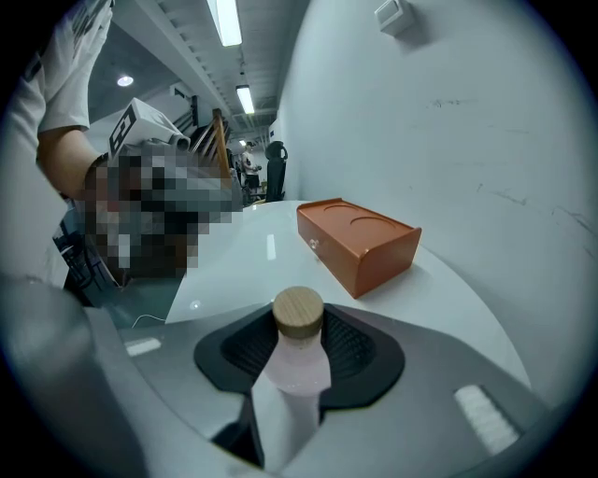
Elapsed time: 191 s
Give me the direct distance from the round wooden cap @ <297, 311> to the small bottle @ <297, 367>. -> It comes to 9.9 cm.
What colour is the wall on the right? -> The wall on the right is white.
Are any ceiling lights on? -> Yes, there are lit lights on the ceiling.
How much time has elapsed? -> 191 seconds
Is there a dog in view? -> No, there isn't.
